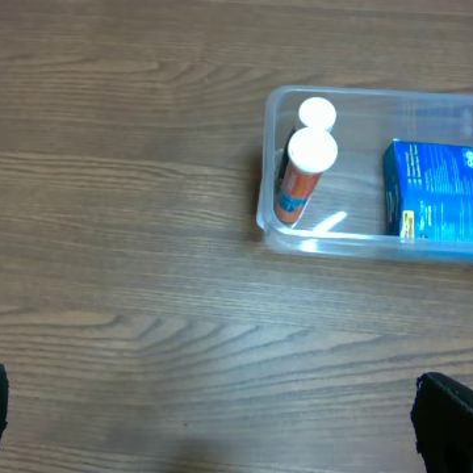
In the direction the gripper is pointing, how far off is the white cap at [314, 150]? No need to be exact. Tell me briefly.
0.22 meters more.

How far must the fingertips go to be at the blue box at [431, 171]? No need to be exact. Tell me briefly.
Looks like 0.39 meters.

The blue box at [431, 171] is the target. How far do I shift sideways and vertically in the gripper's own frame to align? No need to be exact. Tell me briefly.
Move 0.21 meters to the right and 0.05 meters down.

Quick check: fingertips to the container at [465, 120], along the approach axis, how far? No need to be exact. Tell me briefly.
It's 0.32 meters.

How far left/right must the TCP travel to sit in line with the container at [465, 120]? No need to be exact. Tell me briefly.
Looks like 0.23 meters to the right.

